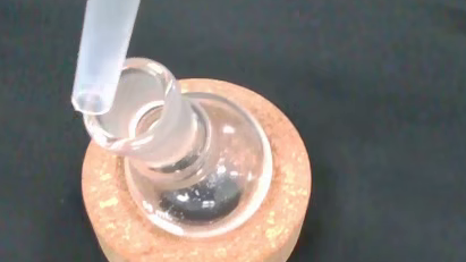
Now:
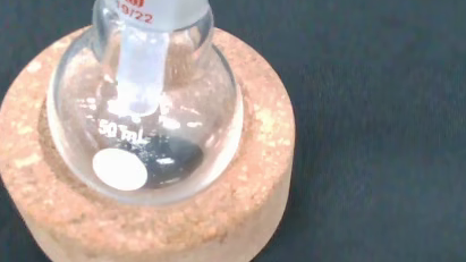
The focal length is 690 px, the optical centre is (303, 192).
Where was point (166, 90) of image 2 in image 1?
[202, 158]
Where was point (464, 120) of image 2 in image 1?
[462, 183]
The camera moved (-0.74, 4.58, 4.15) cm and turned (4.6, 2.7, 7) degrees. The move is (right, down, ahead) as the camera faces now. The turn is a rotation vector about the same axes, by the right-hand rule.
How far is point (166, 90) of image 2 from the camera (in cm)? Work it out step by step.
In image 1: (202, 158)
Lens distortion: small
Without the rotation = (202, 158) rotated by (-4.6, -2.7, -7) degrees = (169, 228)
Disparity in y = 228 − 90 = 138 px
Pixels from centre = 228 − 192 = 36 px
Depth = (focal length × move down − pixels from centre × move ahead) / disparity = (690 × 4.58 − 36 × 4.15) / 138 = (3160.2 − 149.4) / 138 = 3010.8 / 138 = 21.8 cm
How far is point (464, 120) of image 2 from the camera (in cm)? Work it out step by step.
In image 1: (462, 183)
Lens distortion: small
Without the rotation = (462, 183) rotated by (-4.6, -2.7, -7) degrees = (429, 221)
Disparity in y = 221 − 120 = 101 px
Pixels from centre = 221 − 192 = 29 px
Depth = (focal length × move down − pixels from centre × move ahead) / disparity = (690 × 4.58 − 29 × 4.15) / 101 = (3160.2 − 120.35) / 101 = 3039.85 / 101 = 30.1 cm
